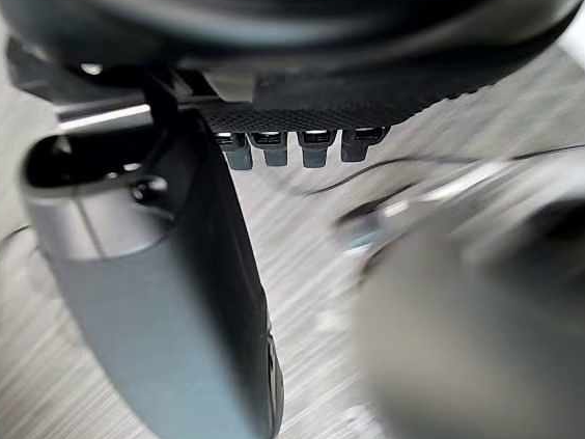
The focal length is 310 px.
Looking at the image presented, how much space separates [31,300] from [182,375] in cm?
102.8

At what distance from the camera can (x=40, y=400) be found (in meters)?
0.866

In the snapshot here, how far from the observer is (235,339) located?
2.75 inches

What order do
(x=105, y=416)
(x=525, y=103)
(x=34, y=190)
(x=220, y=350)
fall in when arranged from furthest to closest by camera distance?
(x=105, y=416) > (x=525, y=103) > (x=220, y=350) > (x=34, y=190)

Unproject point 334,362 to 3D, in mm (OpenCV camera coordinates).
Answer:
(87, 298, 650)

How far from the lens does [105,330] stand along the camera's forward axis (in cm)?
5.5

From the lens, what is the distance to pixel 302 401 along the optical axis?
0.676m

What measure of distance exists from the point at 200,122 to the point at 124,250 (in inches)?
1.19

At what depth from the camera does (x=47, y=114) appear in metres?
0.742

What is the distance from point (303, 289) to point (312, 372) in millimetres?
181

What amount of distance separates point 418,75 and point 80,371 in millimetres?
1042

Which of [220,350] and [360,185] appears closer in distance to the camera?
[220,350]

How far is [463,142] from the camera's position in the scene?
55.6cm

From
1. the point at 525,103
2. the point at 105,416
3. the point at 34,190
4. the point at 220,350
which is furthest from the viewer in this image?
the point at 105,416

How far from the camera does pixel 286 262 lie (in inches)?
25.64

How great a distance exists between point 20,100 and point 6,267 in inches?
17.21

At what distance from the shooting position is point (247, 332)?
7.5 centimetres

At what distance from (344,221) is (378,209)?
0.067m

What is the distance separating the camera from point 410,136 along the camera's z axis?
57.6 cm

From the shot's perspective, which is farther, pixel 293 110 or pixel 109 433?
pixel 109 433

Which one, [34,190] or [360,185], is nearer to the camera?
[34,190]

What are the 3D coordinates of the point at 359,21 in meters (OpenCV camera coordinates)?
(0.010, -0.030, 0.047)

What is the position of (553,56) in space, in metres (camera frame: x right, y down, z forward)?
(0.431, -0.269, 0.517)
